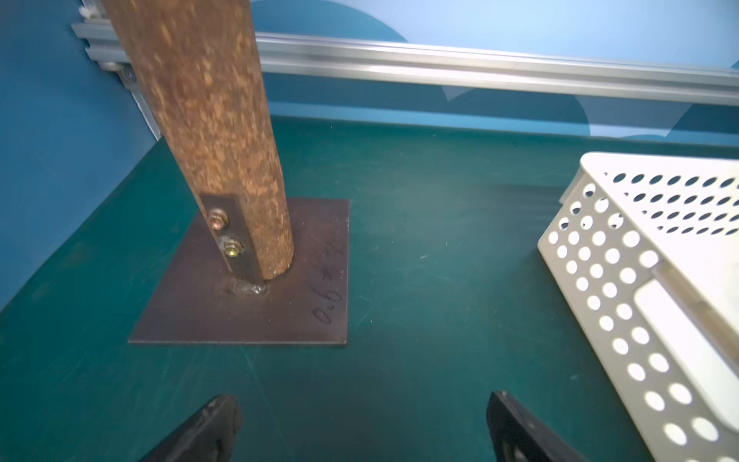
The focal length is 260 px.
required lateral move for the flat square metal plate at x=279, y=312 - Left.
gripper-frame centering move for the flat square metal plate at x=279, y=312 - Left by 0.059 m; down by 0.028 m.
